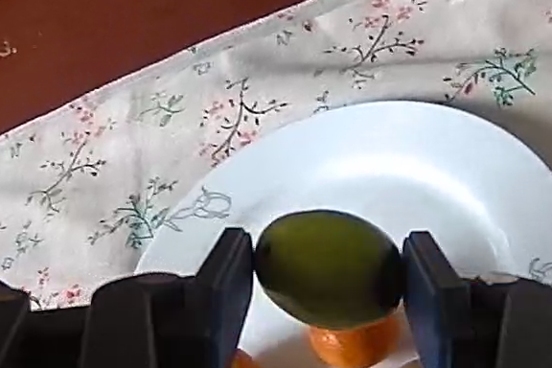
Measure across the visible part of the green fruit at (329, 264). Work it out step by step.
Real size ≈ 2.4 cm
Edges: (329, 211), (329, 329)
Apparent size = 329 − 211 = 118 px
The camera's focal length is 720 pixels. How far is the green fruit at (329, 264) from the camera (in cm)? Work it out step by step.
Depth = focal length × real size ÷ apparent size = 720 × 2.4 ÷ 118 = 14.6 cm
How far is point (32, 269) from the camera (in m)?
0.381
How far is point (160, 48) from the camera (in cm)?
44.1
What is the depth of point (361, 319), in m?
0.139
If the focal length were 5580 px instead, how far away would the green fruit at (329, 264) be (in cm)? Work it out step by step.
Depth = focal length × real size ÷ apparent size = 5580 × 2.4 ÷ 118 = 113.5 cm
